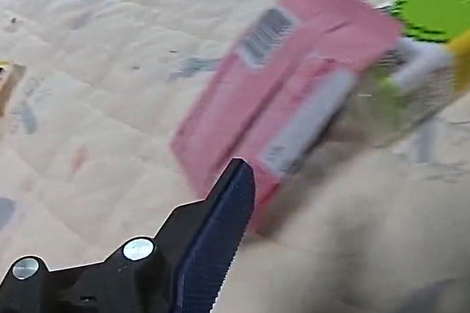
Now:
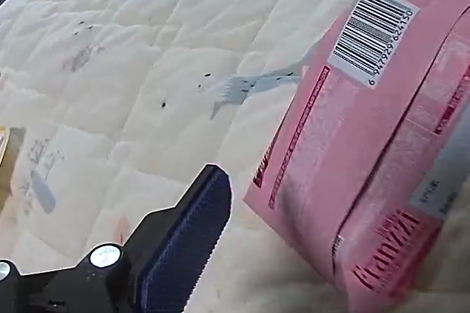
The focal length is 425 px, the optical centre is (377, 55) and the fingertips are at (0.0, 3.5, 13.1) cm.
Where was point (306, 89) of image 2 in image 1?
[220, 69]
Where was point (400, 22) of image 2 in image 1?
[285, 31]
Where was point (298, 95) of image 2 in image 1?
[216, 73]
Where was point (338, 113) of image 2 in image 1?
[233, 88]
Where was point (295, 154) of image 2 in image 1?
[205, 115]
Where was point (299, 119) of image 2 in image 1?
[212, 89]
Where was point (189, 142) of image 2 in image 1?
[146, 99]
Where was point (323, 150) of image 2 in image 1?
[218, 112]
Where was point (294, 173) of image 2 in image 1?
[201, 128]
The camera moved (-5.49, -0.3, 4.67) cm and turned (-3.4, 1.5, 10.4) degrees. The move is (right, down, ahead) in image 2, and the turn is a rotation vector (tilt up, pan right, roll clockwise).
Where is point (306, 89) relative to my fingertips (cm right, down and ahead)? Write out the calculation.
In image 1: (220, 69)
Lens distortion: too large to triangulate
Estimated depth: about 14.9 cm
Right of the camera = (x - centre x) * depth / focal length = (306 - 377) * 14.9 / 425 = -2.5 cm
Down from the camera = (y - centre y) * depth / focal length = (89 - 55) * 14.9 / 425 = 1.2 cm
From the fingertips = (right, down, depth) - fingertips = (-2.5, 1.2, 14.9) - (0.0, 3.5, 13.1) = (-2.5, -2.3, 1.8) cm
Between the fingers? no
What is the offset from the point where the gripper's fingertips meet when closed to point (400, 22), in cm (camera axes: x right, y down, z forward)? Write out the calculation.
In image 1: (285, 31)
Lens distortion: small
With the camera's turn undone = (285, 31) rotated by (3.4, -1.5, -10.4) degrees = (268, 24)
Disparity in x = 268 - 400 = -132 px
Pixels from centre = 268 - 377 = -109 px
Depth = (focal length * move right - pixels from centre * move ahead) / disparity = (425 * (-5.49) - (-109) * 4.67) / (-132) = (-2333.25 - (-509.03)) / (-132) = -1824.22 / (-132) = 13.8 cm
Right of the camera = (x - centre x) * depth / focal length = (400 - 377) * 13.8 / 425 = 0.7 cm
Down from the camera = (y - centre y) * depth / focal length = (22 - 55) * 13.8 / 425 = -1.1 cm
From the fingertips = (right, down, depth) - fingertips = (0.7, -1.1, 13.8) - (0.0, 3.5, 13.1) = (0.7, -4.6, 0.7) cm
Between the fingers? no
